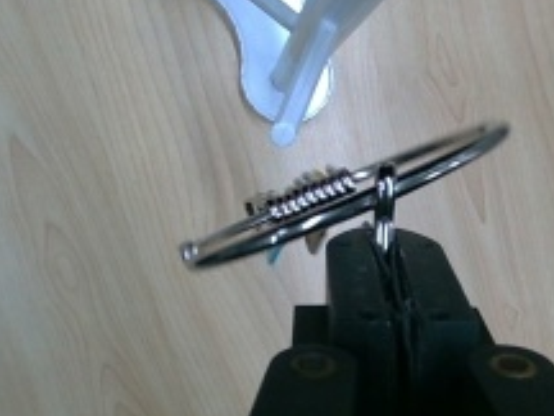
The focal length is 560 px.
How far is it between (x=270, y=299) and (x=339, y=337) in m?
0.302

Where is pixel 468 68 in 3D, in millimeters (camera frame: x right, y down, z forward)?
(131, -96, 377)

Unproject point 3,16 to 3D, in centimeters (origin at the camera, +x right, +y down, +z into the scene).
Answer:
(-16.1, -11.3, 35.3)

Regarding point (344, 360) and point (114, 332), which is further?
point (114, 332)

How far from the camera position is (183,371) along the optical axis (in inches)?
14.71

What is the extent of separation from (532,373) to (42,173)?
34.6 centimetres

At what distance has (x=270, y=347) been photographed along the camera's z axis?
14.87 inches

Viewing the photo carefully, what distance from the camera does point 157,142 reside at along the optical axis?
0.365 meters

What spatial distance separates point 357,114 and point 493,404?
32.7 centimetres

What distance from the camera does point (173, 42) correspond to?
0.361 m

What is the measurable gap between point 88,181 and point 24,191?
3.8 centimetres

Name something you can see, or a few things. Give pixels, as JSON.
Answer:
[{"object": "key ring", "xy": [352, 196]}]

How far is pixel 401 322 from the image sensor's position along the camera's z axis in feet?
0.265

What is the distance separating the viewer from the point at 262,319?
37.6 centimetres

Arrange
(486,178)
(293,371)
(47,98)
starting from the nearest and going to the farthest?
1. (293,371)
2. (47,98)
3. (486,178)

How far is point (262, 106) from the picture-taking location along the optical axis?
360 mm

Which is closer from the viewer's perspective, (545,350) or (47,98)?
(47,98)

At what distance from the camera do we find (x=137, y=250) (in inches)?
14.49
